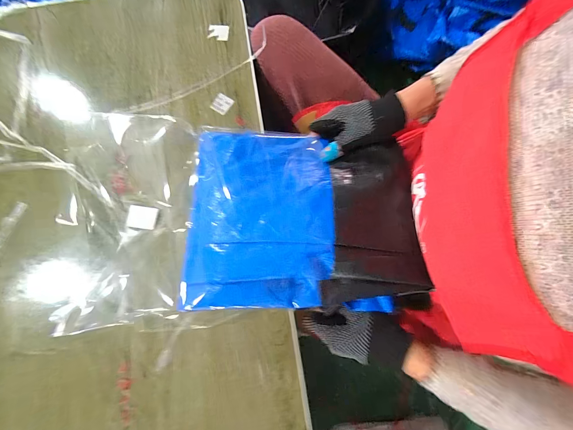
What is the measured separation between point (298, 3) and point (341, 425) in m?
1.072

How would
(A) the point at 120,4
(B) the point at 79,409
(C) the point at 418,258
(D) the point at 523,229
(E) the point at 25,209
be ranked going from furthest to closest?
(A) the point at 120,4 → (E) the point at 25,209 → (B) the point at 79,409 → (C) the point at 418,258 → (D) the point at 523,229

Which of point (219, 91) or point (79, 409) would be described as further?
point (219, 91)

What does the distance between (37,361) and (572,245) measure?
54.0 cm

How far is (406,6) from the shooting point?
810mm

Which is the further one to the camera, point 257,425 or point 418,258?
point 257,425

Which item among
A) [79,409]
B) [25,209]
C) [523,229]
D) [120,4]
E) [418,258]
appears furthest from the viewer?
[120,4]

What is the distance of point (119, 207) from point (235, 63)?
28.5 cm

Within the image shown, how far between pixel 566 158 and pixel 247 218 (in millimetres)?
256

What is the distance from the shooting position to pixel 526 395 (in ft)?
0.881

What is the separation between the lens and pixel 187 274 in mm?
312

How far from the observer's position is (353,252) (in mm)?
299

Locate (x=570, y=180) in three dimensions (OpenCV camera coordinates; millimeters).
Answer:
(159, -19, 157)

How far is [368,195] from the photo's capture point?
339mm

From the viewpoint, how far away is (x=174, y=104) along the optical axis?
1.422 feet

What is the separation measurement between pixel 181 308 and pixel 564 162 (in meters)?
0.328

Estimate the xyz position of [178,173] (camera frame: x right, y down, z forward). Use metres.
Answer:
(-0.148, -0.057, 0.386)

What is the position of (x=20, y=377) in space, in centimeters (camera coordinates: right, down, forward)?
(-33.3, 20.3, 35.1)

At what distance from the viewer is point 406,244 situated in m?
0.309

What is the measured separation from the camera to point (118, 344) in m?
0.360

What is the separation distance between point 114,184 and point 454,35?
826 mm

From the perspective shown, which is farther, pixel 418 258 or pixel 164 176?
pixel 164 176

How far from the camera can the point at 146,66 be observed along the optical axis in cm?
45.0
